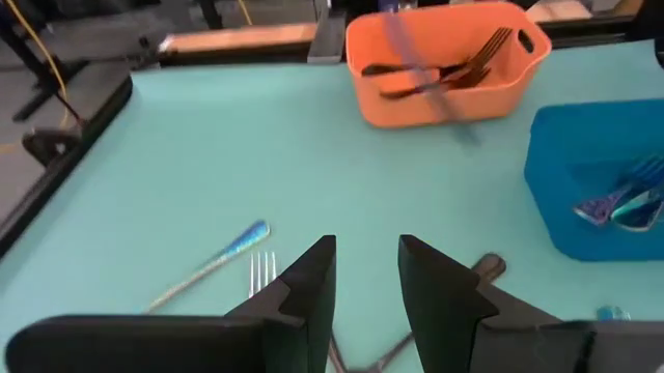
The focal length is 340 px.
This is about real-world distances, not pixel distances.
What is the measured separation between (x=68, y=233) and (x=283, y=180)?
0.764 feet

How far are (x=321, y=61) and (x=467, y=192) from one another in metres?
0.285

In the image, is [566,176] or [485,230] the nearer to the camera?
[566,176]

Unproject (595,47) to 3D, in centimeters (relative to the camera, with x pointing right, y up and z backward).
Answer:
(34.0, 18.7, -43.4)

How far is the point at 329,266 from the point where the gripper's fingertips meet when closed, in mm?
30

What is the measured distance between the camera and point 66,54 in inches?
106.46

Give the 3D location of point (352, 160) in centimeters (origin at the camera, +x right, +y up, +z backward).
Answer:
(1.9, 3.3, -37.0)

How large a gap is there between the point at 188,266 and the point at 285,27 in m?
0.475

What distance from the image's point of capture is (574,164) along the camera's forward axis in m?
0.322

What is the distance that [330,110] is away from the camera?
0.432 m

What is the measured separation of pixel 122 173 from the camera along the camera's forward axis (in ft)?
1.317

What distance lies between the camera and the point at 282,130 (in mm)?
419

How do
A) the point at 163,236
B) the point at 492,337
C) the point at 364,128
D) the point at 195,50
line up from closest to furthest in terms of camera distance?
1. the point at 492,337
2. the point at 163,236
3. the point at 364,128
4. the point at 195,50

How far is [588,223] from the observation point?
0.744 feet

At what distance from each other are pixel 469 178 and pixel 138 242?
336 millimetres

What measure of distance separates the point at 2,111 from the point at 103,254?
9.409ft

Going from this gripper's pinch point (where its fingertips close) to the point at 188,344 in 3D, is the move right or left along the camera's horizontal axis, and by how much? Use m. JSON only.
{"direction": "left", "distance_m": 0.026}

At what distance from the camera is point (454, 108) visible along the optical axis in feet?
1.185

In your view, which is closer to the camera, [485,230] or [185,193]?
[485,230]

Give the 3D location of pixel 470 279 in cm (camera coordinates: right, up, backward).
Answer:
(3.0, -2.0, -7.4)

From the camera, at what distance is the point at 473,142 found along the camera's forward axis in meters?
0.366

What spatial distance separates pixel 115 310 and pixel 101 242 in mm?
85

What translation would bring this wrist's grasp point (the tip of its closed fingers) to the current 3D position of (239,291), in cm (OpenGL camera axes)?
(-9.2, -6.8, -17.6)

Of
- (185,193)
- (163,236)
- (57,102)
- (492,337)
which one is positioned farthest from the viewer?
(57,102)

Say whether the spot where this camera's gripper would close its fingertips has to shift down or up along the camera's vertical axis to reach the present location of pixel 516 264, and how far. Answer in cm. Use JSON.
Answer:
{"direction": "down", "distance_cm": 4.2}

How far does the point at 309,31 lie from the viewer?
0.569 m

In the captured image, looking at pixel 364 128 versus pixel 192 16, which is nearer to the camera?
pixel 364 128
